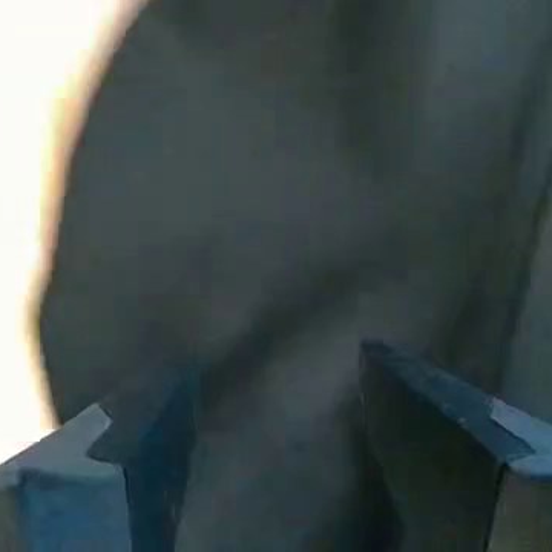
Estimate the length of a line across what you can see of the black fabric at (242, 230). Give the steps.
Real size ~ 21.5 cm
Opposite edges: (69, 179), (513, 311)
Size in pixels = sqrt((513 - 69)**2 + (311 - 179)**2) = 463 px
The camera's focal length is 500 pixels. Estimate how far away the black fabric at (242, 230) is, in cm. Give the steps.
Depth = focal length * real size / size in pixels = 500 * 21.5 / 463 = 23.2 cm
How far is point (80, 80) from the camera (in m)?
0.262
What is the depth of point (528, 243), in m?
0.200
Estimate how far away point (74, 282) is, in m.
0.249
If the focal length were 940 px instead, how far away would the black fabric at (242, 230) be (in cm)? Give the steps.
Depth = focal length * real size / size in pixels = 940 * 21.5 / 463 = 43.7 cm
